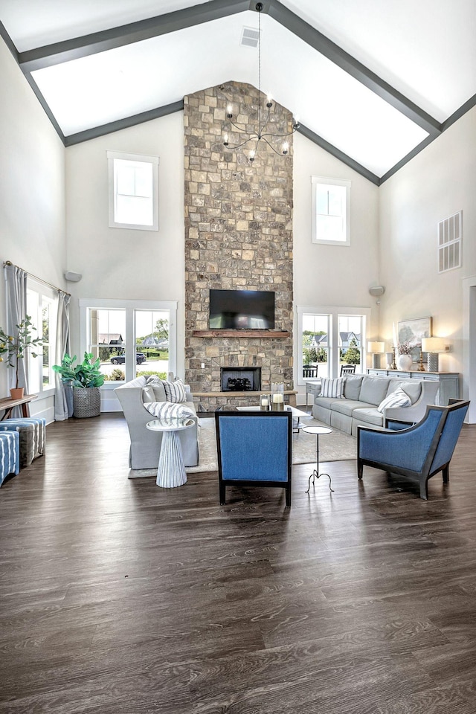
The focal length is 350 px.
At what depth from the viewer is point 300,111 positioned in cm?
777

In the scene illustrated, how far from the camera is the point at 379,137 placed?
7.55 metres

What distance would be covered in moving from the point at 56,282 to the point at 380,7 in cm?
677

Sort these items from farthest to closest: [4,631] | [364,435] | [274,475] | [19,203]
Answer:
[19,203], [364,435], [274,475], [4,631]

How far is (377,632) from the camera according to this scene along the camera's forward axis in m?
1.56

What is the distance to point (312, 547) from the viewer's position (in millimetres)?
2250

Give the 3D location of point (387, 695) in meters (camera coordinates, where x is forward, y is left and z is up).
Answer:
(1.28, -0.55, -1.24)

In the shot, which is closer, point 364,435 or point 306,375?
point 364,435

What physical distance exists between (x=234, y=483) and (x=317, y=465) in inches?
43.0

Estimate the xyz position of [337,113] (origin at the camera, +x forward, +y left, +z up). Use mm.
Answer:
(7375, -2101, 5155)

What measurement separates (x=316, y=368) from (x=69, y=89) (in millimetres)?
7290

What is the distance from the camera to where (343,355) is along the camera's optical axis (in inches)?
344

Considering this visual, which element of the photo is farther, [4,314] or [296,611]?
[4,314]

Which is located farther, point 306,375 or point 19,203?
point 306,375

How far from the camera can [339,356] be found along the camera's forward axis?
869cm

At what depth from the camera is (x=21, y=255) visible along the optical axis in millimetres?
5043

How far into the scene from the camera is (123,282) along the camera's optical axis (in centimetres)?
747

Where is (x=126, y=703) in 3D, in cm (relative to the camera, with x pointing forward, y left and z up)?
(124, 40, -124)

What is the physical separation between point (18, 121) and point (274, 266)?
17.0 feet

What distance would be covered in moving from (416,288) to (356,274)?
1.58 m

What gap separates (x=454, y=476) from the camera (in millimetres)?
3570

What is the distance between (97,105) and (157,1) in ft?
7.18

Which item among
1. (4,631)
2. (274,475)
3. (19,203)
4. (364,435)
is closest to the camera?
(4,631)
